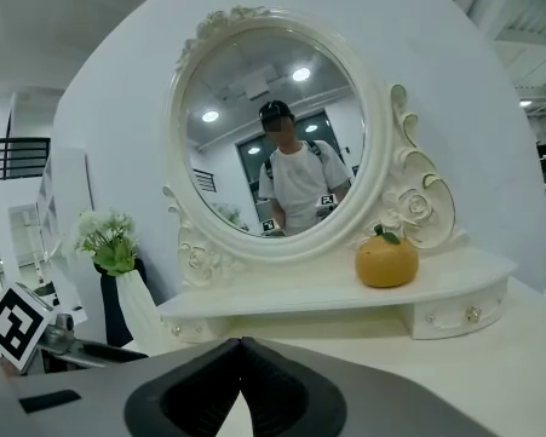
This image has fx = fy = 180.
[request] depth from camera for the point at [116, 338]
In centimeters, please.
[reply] 56.7
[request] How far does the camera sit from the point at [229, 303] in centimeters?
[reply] 33.4
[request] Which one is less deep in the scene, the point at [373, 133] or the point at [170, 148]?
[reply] point at [373, 133]
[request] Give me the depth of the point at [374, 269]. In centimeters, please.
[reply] 24.9
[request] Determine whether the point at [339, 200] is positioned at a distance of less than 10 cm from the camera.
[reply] No.
